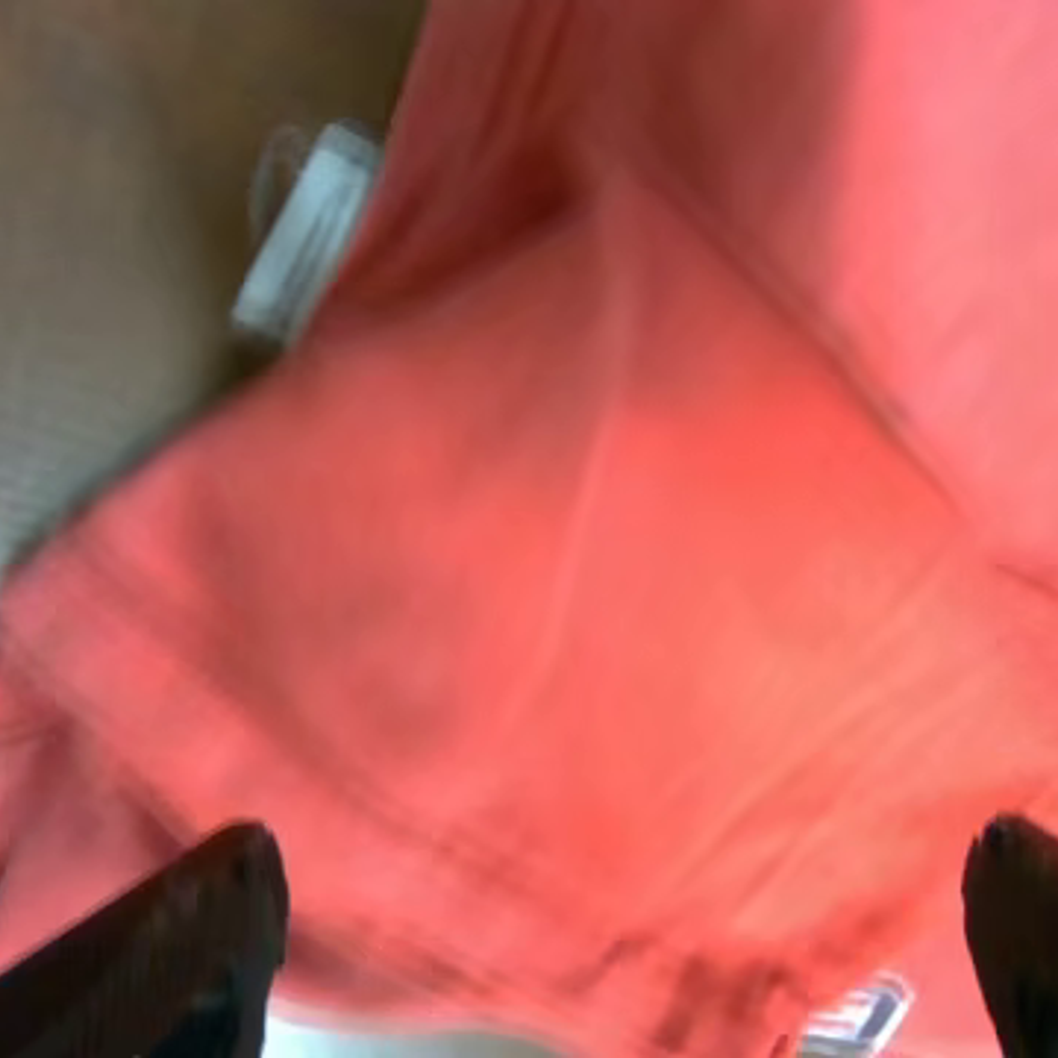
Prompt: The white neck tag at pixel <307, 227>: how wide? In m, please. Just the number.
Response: 0.012

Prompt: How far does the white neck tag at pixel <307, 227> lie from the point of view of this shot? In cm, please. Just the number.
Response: 16.4

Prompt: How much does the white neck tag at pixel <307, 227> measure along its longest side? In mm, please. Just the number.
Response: 39

